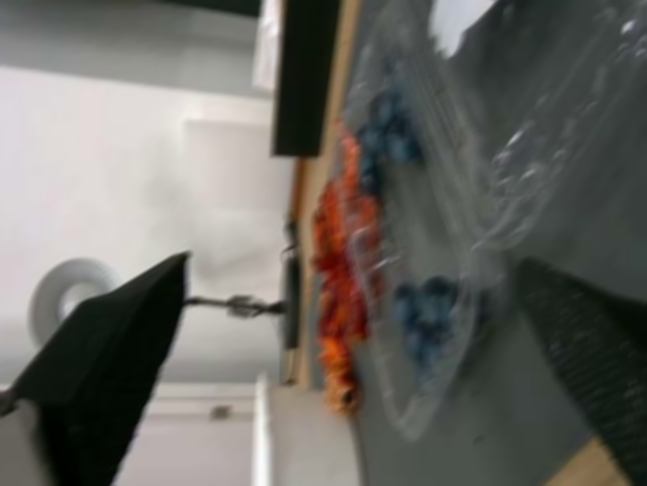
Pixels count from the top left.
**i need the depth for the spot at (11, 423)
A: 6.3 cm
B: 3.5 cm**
A

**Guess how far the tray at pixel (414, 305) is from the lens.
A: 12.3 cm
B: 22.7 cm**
B

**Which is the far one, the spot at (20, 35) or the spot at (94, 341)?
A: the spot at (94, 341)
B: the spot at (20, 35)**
B

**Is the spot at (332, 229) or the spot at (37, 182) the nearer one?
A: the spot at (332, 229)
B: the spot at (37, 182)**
A

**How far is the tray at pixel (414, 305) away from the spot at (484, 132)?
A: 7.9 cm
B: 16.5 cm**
A

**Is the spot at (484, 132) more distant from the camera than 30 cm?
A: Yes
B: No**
B

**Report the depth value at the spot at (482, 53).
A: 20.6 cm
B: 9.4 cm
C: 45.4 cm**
A

